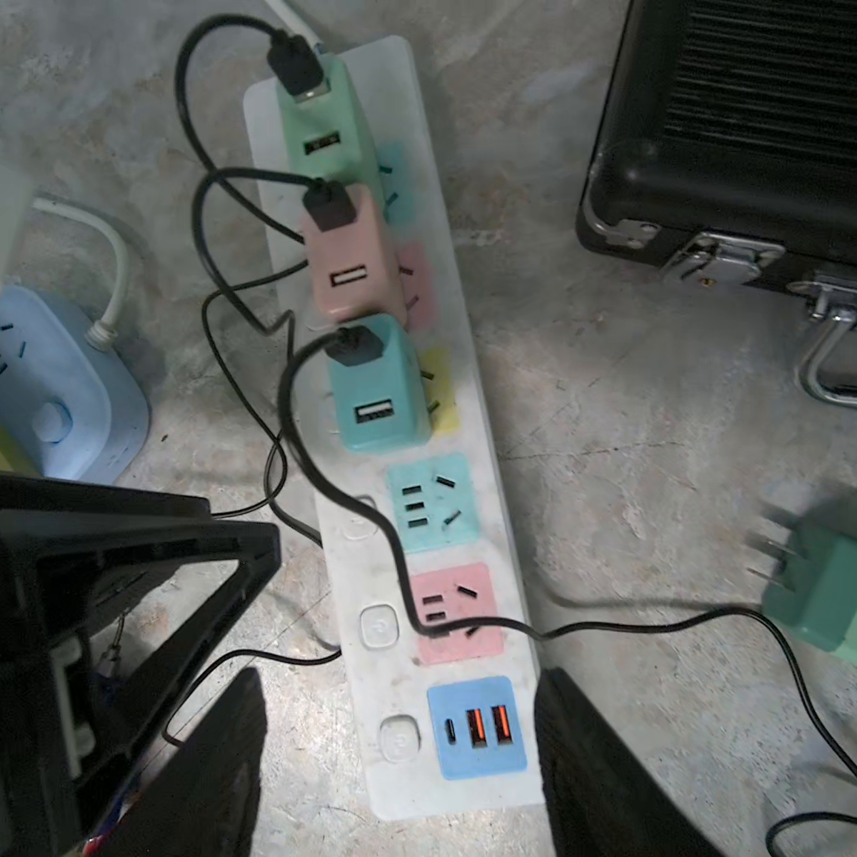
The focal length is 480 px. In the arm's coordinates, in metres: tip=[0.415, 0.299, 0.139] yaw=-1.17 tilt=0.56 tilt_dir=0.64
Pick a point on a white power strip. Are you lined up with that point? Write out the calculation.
White power strip: pixel (366, 571)
Where the gripper would land: (431, 579)
Gap right in the picture ≈ -0.027 m
Gap up in the picture ≈ 0.003 m
Picture right, in the arm's axes = (cos(yaw), sin(yaw)) = (cos(-1.17), sin(-1.17)) = (0.390, -0.921)
Picture up, in the arm's axes = (-sin(yaw), cos(yaw)) = (0.921, 0.390)
Move = gap right × picture right + gap up × picture up = -0.027 × (0.390, -0.921) + 0.003 × (0.921, 0.390) = (-0.008, 0.026) m
Target = tip + move = (0.415, 0.299) + (-0.008, 0.026) = (0.407, 0.325) m
Distance to move = √((-0.008)² + 0.026²) = 0.027 m
Lined up (within 0.02 m)? 0.027 ≥ 0.02, so no
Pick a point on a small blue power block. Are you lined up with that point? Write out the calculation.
Small blue power block: pixel (64, 386)
Where the gripper would land: (431, 579)
Gap right in the picture ≈ -0.171 m
Gap up in the picture ≈ 0.077 m
Picture right, in the arm's axes = (cos(yaw), sin(yaw)) = (cos(-1.17), sin(-1.17)) = (0.390, -0.921)
Picture up, in the arm's axes = (-sin(yaw), cos(yaw)) = (0.921, 0.390)
Move = gap right × picture right + gap up × picture up = -0.171 × (0.390, -0.921) + 0.077 × (0.921, 0.390) = (0.004, 0.188) m
Target = tip + move = (0.415, 0.299) + (0.004, 0.188) = (0.419, 0.487) m
Distance to move = √(0.004² + 0.188²) = 0.188 m
Lined up (within 0.02 m)? 0.188 ≥ 0.02, so no
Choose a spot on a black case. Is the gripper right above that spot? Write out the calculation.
Black case: pixel (844, 148)
Where the gripper would land: (431, 579)
Gap right in the picture ≈ 0.131 m
Gap up in the picture ≈ 0.136 m
Picture right, in the arm's axes = (cos(yaw), sin(yaw)) = (cos(-1.17), sin(-1.17)) = (0.390, -0.921)
Picture up, in the arm's axes = (-sin(yaw), cos(yaw)) = (0.921, 0.390)
Move = gap right × picture right + gap up × picture up = 0.131 × (0.390, -0.921) + 0.136 × (0.921, 0.390) = (0.176, -0.068) m
Target = tip + move = (0.415, 0.299) + (0.176, -0.068) = (0.591, 0.231) m
Distance to move = √(0.176² + (-0.068)²) = 0.189 m
Lined up (within 0.02 m)? 0.189 ≥ 0.02, so no
